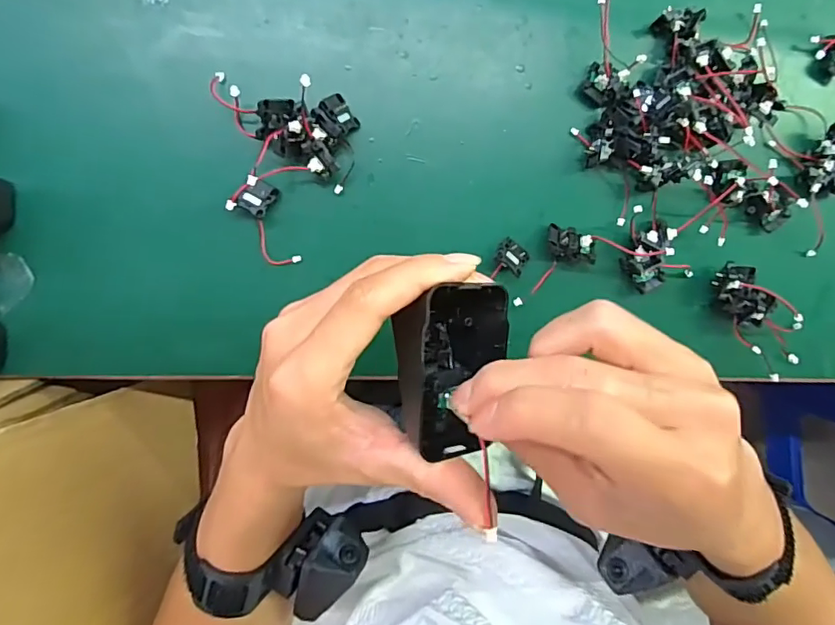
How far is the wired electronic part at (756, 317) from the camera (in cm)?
36.2
